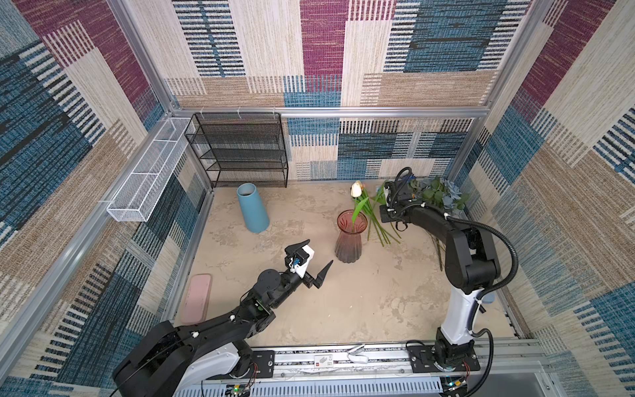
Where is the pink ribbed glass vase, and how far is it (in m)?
(349, 250), 1.022 m
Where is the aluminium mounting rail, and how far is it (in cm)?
(517, 361), 75.8 cm
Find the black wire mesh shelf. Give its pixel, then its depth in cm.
(235, 149), 112.4 cm
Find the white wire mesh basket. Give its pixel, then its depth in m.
(131, 202), 0.707 m
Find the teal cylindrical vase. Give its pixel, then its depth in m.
(255, 215), 0.974 m
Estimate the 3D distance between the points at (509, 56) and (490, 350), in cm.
94.4
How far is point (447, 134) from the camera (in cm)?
110.2
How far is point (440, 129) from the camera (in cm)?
108.1
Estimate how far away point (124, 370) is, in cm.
42.3
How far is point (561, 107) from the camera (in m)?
0.692
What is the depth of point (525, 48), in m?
0.807
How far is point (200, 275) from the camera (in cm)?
92.8
